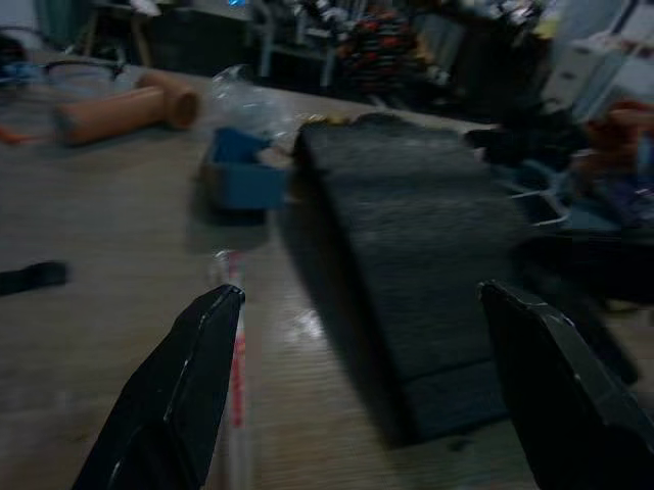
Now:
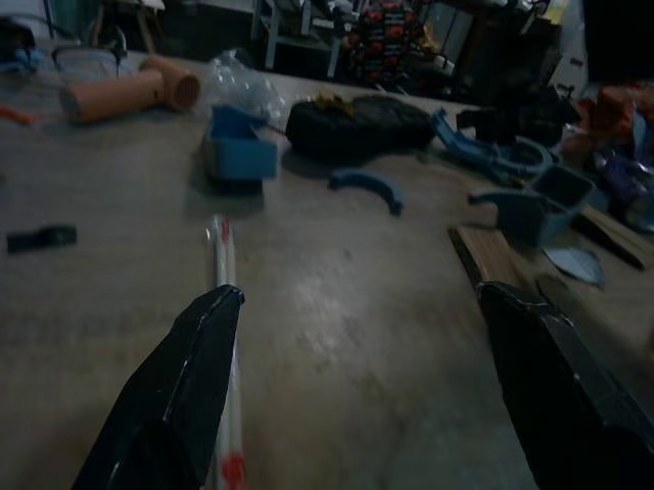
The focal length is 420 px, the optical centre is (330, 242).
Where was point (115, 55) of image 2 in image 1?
[113, 71]
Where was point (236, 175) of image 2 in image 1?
[240, 204]
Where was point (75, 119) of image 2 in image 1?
[68, 141]
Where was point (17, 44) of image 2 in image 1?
[7, 58]
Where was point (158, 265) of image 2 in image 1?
[159, 308]
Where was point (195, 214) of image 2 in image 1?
[196, 248]
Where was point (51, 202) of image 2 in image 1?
[41, 235]
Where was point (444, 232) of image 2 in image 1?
hidden
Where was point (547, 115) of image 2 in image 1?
[558, 139]
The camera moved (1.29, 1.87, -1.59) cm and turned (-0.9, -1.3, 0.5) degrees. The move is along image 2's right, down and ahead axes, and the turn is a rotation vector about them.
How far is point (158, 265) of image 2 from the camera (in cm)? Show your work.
In image 1: (159, 308)
Lens distortion: small
Without the rotation = (159, 308) rotated by (0.9, 1.3, -0.5) degrees = (171, 302)
Parallax in y = 302 - 265 = 37 px
Pixels from centre = 302 - 242 = 60 px
Depth = (focal length × move down - pixels from centre × move ahead) / parallax = (420 × 1.87 - 60 × (-1.59)) / 37 = (785.4 - (-95.4)) / 37 = 880.8 / 37 = 23.8 cm
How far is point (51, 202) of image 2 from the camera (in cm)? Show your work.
In image 1: (41, 235)
Lens distortion: small
Without the rotation = (41, 235) rotated by (0.9, 1.3, -0.5) degrees = (55, 231)
Parallax in y = 231 - 202 = 29 px
Pixels from centre = 231 - 242 = -11 px
Depth = (focal length × move down - pixels from centre × move ahead) / parallax = (420 × 1.87 - (-11) × (-1.59)) / 29 = (785.4 - 17.49) / 29 = 767.91 / 29 = 26.5 cm
